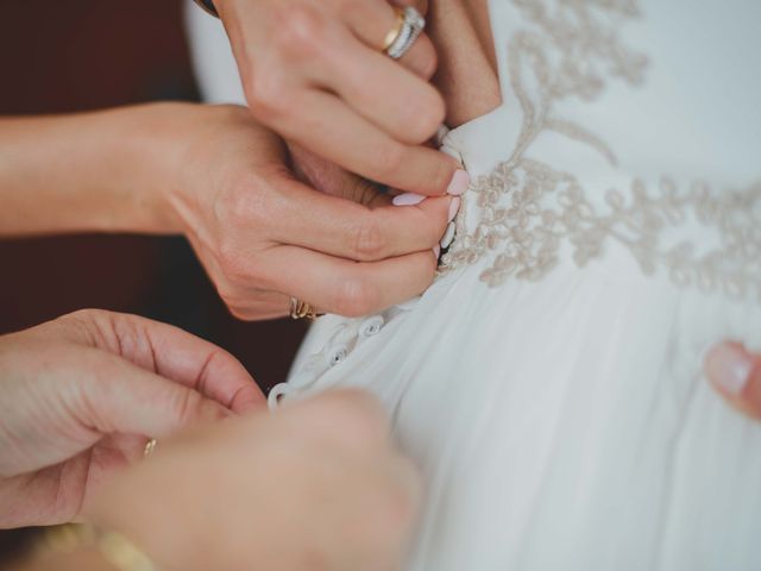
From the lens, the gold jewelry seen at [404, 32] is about 35 cm away.
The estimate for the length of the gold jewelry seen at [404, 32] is 2 cm.
